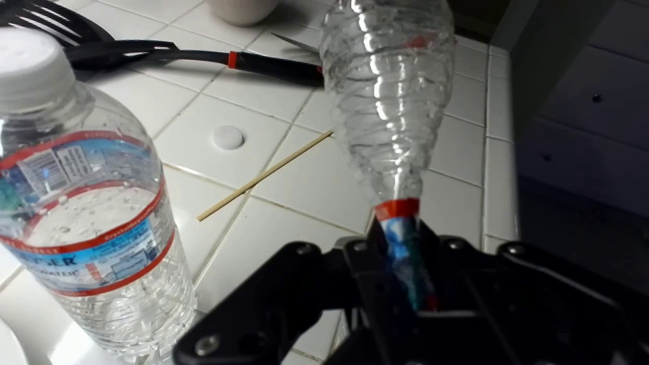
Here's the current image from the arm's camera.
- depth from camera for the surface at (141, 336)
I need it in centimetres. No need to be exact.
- About 22 centimetres from the camera.
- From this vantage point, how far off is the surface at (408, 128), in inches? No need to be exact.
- I'd estimate 5 inches.
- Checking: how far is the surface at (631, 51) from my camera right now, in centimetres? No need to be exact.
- 114 centimetres.
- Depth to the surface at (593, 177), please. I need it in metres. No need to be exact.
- Estimated at 1.50 metres.
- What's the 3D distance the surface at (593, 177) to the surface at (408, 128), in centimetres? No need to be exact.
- Best guess: 171 centimetres.
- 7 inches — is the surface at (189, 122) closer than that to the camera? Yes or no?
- no
